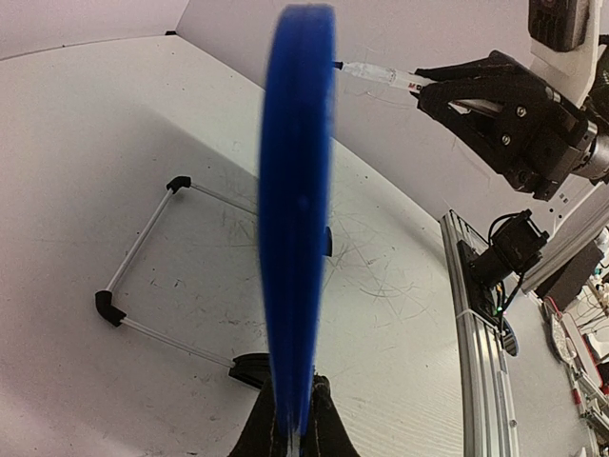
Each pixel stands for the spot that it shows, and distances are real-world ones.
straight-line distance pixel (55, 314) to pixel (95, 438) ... 3.1 inches
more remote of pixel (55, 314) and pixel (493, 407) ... pixel (493, 407)
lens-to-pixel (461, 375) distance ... 13.1 inches
